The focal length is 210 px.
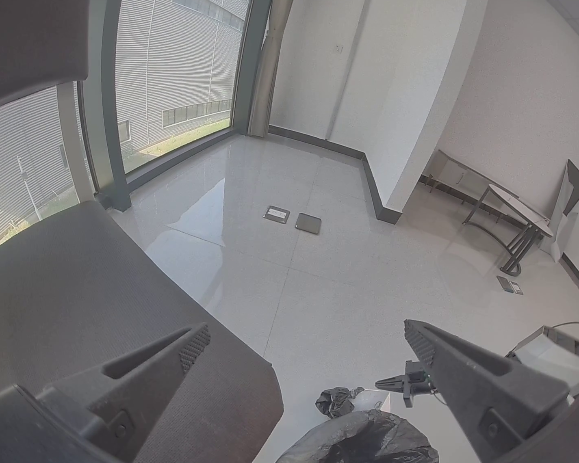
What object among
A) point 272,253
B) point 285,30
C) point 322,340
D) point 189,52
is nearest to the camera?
point 322,340

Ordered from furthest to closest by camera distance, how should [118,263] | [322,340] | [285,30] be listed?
[285,30], [322,340], [118,263]

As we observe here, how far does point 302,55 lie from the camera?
168.8cm

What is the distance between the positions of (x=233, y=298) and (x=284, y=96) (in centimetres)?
211.0

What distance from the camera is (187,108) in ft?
4.03

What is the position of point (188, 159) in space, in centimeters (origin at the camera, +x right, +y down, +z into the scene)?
(-69.8, -48.7, 132.6)

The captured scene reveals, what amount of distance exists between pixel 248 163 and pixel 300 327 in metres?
1.20

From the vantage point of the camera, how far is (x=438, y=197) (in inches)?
75.68

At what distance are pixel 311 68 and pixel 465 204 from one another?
7.686ft

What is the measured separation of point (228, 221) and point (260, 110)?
1.41 metres

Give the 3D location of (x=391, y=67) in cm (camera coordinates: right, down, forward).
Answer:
(97.8, -159.0, 155.8)

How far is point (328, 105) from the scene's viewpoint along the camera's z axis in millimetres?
1954

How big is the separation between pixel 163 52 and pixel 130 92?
31.8 cm

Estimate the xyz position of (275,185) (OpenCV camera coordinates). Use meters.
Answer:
(-0.088, -0.285, 1.294)

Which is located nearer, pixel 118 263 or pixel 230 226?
pixel 118 263

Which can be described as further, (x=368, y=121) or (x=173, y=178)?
(x=368, y=121)

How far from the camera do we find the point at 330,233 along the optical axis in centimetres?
103.7

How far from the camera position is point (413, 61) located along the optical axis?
1098mm

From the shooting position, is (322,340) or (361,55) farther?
(361,55)

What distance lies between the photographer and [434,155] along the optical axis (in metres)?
1.94

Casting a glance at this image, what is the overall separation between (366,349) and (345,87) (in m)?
2.22

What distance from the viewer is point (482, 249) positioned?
128.2 centimetres

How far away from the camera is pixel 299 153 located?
1.89 meters
